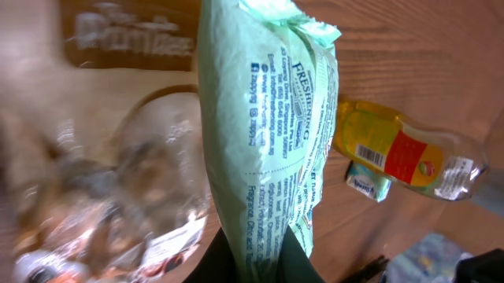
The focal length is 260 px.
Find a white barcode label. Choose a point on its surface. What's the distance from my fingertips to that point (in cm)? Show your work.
Where the fingertips would meet: at (250, 232), depth ≈ 9.5 cm
White barcode label: at (365, 152), depth ≈ 25.0 cm
Ahead = object depth - fingertip depth = 25.0 - 9.5 = 15.5 cm
Right of the fingertips ≈ 11.1 cm
Down from the fingertips ≈ -2.3 cm
Straight-line distance = sqrt(ahead^2 + right^2 + down^2) = sqrt(15.5^2 + 11.1^2 + (-2.3)^2) = 19.2 cm
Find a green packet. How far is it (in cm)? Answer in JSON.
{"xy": [268, 71], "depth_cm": 6.0}
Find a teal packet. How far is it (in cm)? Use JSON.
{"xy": [372, 184], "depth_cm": 33.3}
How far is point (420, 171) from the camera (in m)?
0.21
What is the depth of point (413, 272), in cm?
98.6
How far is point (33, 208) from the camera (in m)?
0.14
